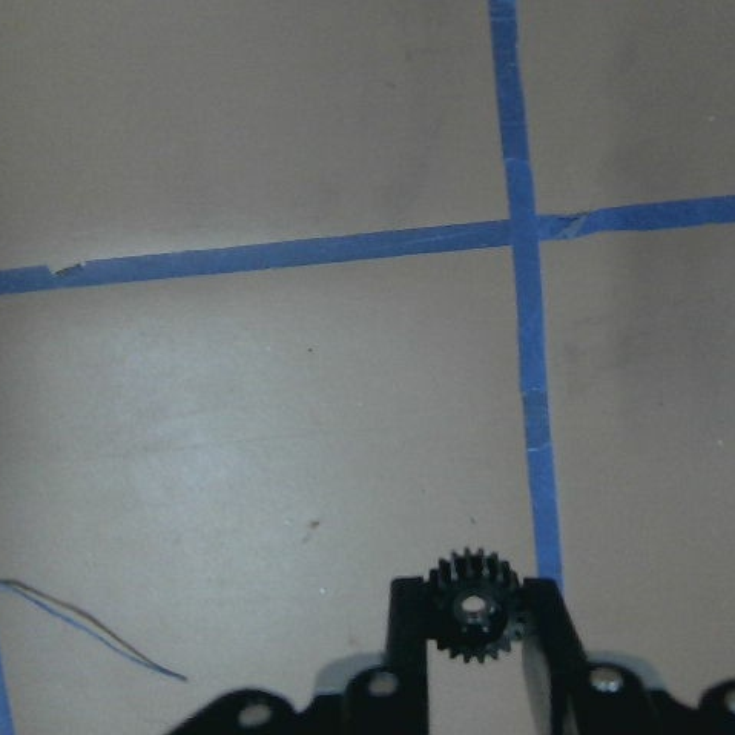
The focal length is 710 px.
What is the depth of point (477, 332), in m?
0.279
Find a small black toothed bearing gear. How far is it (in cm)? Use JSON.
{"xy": [473, 588], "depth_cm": 14.9}
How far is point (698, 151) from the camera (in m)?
0.264
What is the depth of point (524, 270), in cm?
27.4
